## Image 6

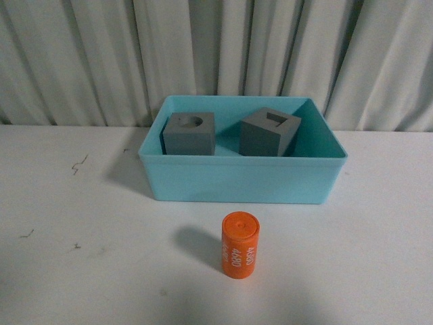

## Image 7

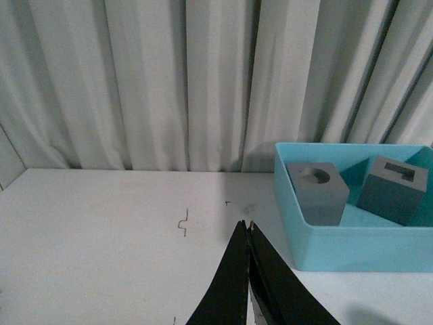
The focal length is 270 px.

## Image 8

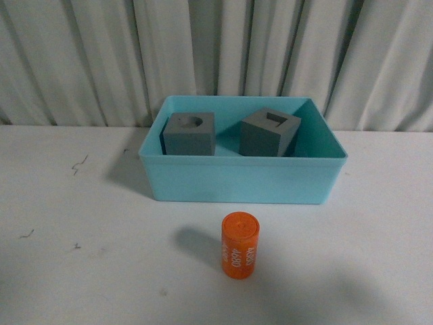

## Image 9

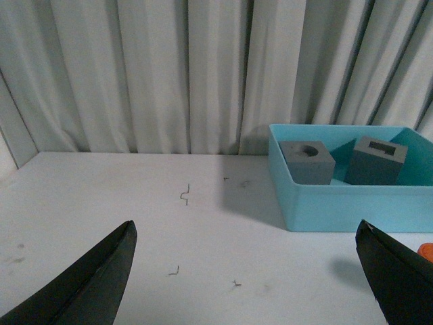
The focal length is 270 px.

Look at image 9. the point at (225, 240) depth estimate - 44.1 centimeters
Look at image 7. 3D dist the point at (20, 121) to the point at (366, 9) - 66.5 centimeters
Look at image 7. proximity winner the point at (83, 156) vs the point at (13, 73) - the point at (13, 73)
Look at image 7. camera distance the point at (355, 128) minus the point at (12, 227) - 8.5 centimeters
